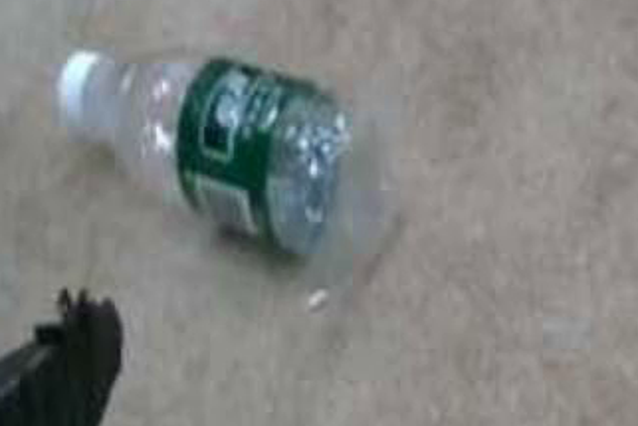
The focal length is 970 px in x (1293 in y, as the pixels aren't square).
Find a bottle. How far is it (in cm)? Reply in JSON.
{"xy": [252, 147], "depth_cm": 42.5}
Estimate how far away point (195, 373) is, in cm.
42.6
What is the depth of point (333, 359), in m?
0.426
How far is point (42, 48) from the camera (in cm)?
57.5
